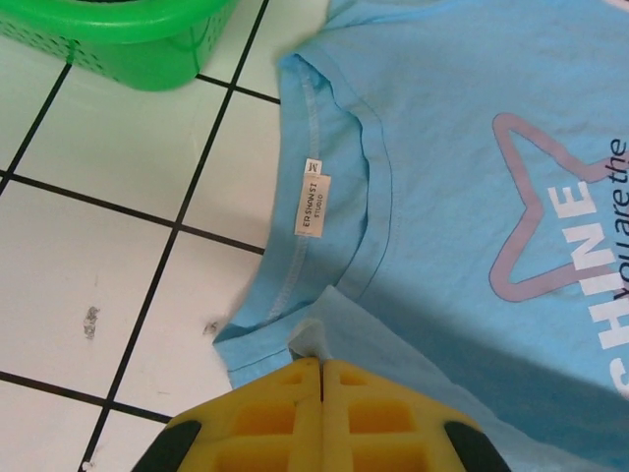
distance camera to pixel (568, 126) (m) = 0.285
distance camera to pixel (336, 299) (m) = 0.217
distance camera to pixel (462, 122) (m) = 0.273
